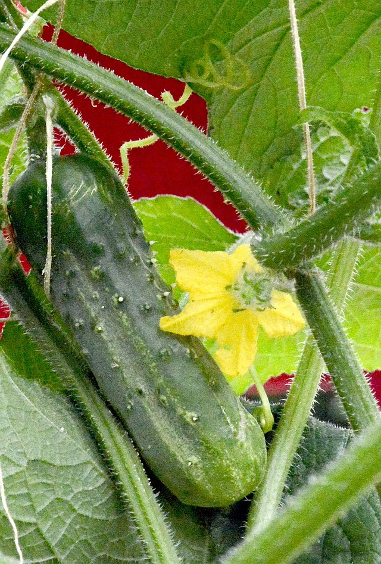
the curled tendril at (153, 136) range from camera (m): 0.388
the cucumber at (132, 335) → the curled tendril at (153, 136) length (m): 0.085
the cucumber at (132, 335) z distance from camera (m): 0.345
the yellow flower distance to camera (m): 0.343
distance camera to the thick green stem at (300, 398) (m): 0.380
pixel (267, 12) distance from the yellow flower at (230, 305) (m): 0.122
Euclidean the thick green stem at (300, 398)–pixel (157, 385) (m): 0.064
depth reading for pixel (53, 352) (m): 0.356
